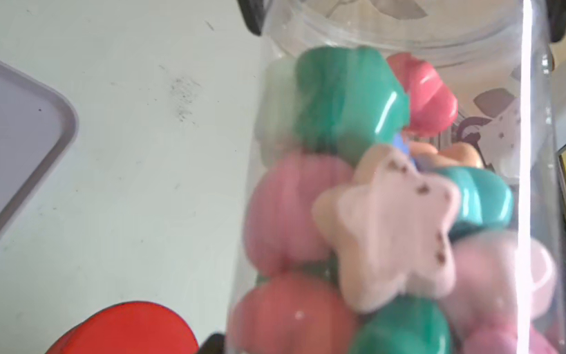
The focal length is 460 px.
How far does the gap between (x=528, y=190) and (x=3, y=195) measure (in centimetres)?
38.3

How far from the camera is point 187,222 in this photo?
44.5 centimetres

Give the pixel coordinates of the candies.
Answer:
[376, 231]

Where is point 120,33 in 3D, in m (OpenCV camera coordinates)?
(-0.160, -0.141, 0.510)

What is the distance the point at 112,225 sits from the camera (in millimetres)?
413

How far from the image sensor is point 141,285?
1.319 ft

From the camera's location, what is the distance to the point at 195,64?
0.540 m

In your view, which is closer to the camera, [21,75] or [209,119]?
[21,75]

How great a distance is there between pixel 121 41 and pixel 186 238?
206mm

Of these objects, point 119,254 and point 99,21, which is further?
point 99,21

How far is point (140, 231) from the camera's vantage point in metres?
0.421

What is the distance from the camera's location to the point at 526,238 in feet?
0.260

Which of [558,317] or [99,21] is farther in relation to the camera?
[99,21]

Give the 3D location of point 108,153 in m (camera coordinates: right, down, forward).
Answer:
(-0.141, -0.023, 0.440)

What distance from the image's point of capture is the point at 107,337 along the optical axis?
9.74 inches

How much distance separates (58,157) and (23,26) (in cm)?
13.3

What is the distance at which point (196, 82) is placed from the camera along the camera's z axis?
0.526m

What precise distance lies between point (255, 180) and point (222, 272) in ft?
1.157
